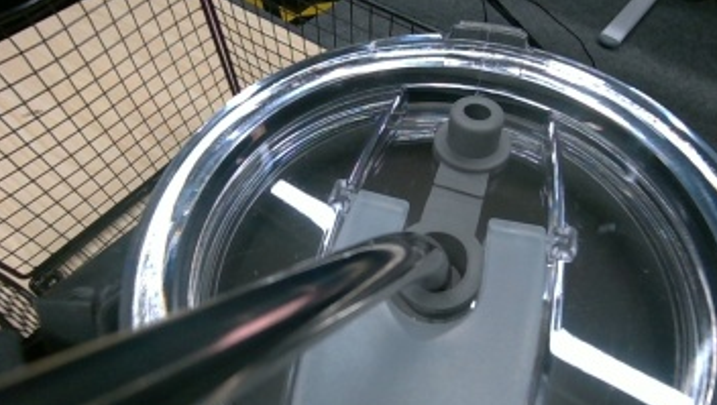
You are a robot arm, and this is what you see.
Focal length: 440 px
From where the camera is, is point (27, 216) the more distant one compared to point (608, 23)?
No
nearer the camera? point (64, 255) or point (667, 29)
Point (64, 255)
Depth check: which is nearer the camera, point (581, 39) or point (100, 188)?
Point (100, 188)
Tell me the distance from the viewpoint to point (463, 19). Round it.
1.4 meters
